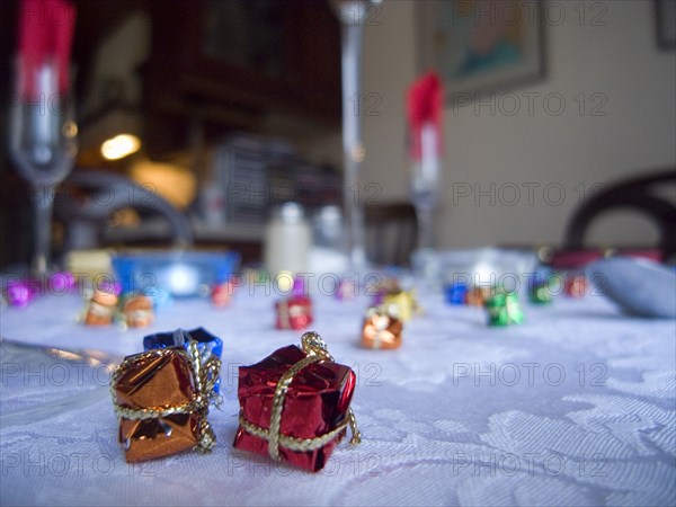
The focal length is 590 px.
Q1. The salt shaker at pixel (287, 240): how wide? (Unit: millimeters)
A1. approximately 42 millimeters

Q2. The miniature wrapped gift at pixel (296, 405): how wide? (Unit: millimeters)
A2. approximately 25 millimeters

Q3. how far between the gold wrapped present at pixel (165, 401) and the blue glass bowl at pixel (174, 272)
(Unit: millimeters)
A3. approximately 271 millimeters

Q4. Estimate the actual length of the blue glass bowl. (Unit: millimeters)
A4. approximately 78 millimeters

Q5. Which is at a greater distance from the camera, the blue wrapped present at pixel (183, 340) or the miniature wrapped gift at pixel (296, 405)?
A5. the blue wrapped present

